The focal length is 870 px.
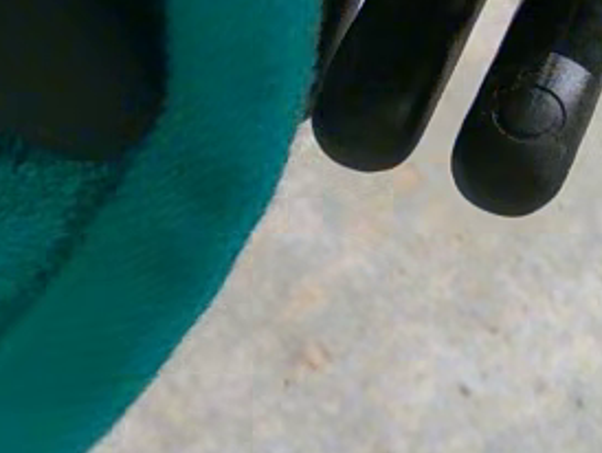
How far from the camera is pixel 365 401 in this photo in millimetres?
762

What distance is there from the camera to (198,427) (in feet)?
2.642

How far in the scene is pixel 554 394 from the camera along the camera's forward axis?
0.710m

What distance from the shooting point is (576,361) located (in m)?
0.718

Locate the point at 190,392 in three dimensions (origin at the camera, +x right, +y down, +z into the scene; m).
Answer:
(-0.107, 0.158, 0.830)

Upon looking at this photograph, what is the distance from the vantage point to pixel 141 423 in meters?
0.831

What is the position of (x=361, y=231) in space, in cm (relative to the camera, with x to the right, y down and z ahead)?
(5.8, 0.5, 86.0)

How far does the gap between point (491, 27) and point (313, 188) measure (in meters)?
0.258

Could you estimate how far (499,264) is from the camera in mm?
788

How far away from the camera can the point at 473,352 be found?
75.2cm

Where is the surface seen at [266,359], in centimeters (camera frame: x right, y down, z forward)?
(-3.3, 12.4, 82.0)

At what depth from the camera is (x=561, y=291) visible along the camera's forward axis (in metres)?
0.754

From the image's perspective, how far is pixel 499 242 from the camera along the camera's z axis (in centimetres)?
79.9
